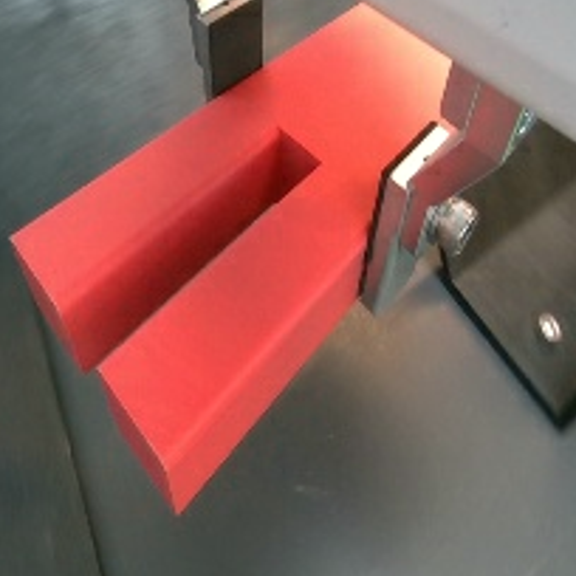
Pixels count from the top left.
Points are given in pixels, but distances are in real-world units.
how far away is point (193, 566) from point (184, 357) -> 118 mm
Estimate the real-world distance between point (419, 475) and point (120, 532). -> 139 mm
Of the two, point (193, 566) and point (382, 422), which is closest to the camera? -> point (193, 566)
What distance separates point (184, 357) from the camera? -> 103 mm
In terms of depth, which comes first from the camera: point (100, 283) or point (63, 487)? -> point (100, 283)
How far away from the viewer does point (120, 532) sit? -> 195 mm
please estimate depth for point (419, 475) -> 208 mm
